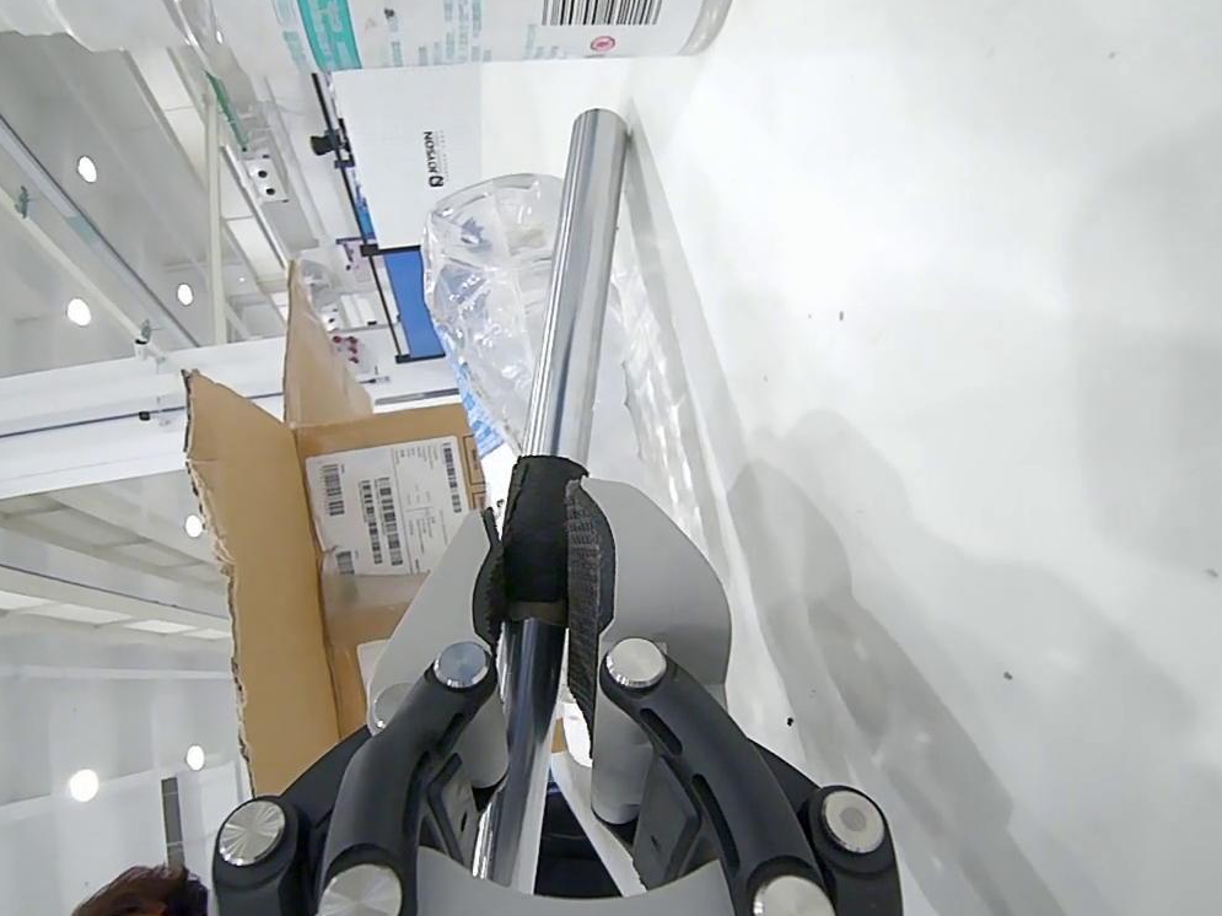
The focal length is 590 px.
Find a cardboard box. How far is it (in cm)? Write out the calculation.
Position in the image: (311, 609)
Endpoints: (214, 543), (485, 491)
Size in pixels = √((485 − 214)² + (543 − 491)²) = 276 px
Real size ≈ 15.8 cm
Depth = focal length × real size / size in pixels = 590 × 15.8 / 276 = 33.8 cm
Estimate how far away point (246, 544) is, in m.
0.293
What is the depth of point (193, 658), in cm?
579.8
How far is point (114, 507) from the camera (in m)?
4.616
